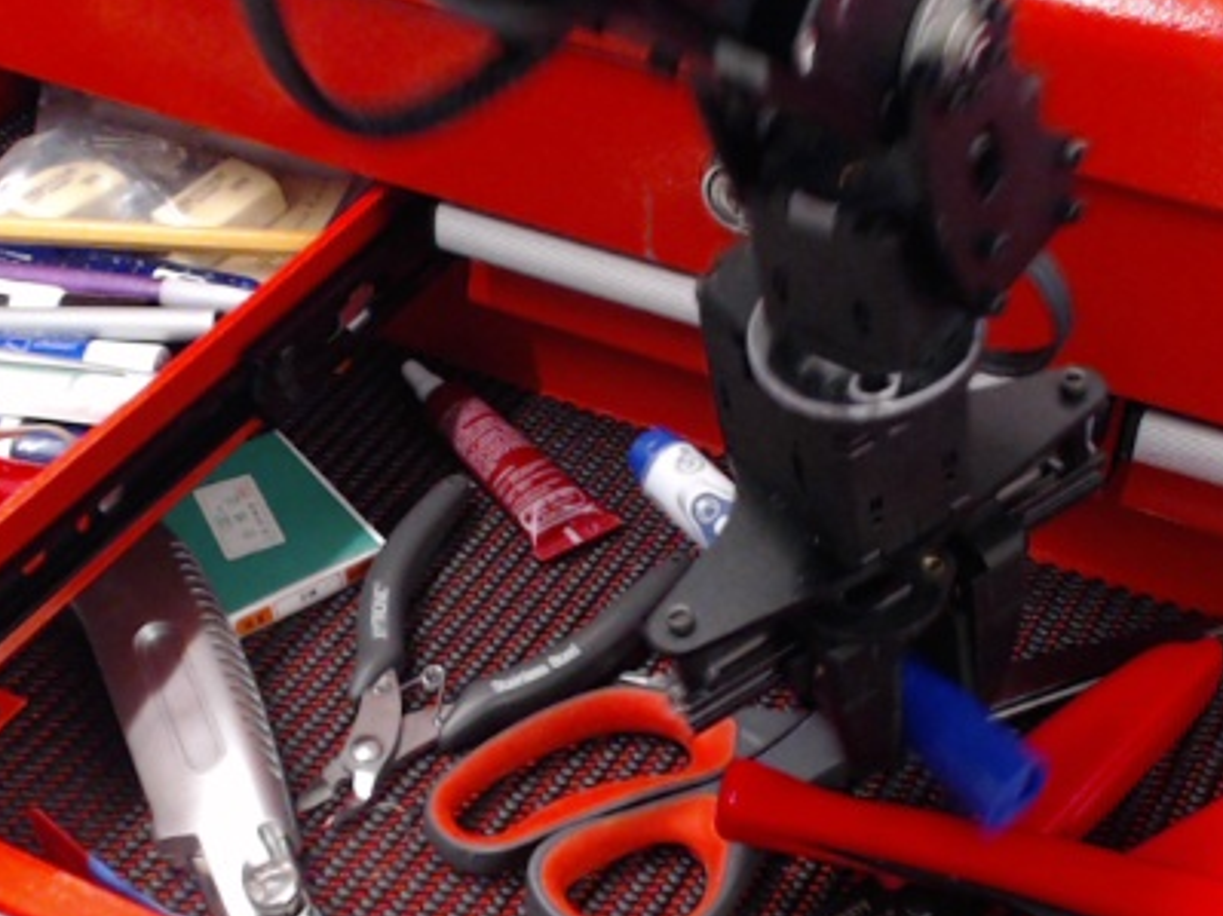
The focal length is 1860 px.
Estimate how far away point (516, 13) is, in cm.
19.7
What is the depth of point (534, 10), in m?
0.194
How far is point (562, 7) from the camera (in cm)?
19.3
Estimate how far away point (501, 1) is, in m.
0.193
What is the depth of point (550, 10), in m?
0.194
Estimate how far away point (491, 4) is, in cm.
19.6
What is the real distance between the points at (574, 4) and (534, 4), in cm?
0.4
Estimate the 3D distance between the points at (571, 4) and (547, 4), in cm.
0.3
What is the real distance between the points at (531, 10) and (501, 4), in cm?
0.3
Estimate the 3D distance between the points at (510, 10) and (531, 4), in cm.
0.5
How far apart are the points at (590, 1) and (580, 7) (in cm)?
0.1
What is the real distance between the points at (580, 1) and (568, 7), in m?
0.002
